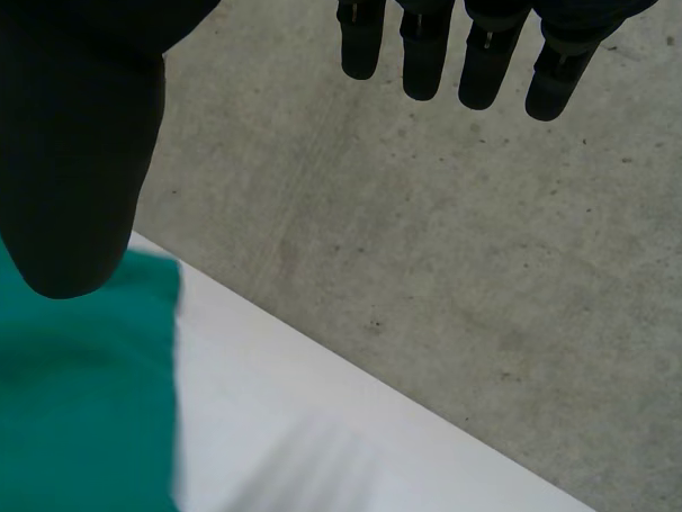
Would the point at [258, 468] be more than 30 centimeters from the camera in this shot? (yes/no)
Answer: yes
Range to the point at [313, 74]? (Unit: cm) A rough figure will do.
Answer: The point at [313, 74] is at a depth of 69 centimeters.
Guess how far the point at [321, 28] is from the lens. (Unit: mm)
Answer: The distance from the camera to the point at [321, 28] is 679 millimeters.
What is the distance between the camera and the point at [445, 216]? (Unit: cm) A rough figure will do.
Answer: In this image, the depth of the point at [445, 216] is roughly 65 centimeters.
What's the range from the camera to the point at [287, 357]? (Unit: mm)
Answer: Looking through the camera, the point at [287, 357] is about 625 millimeters away.
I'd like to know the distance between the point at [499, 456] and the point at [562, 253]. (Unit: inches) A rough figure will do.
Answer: The distance of the point at [499, 456] from the point at [562, 253] is about 12 inches.
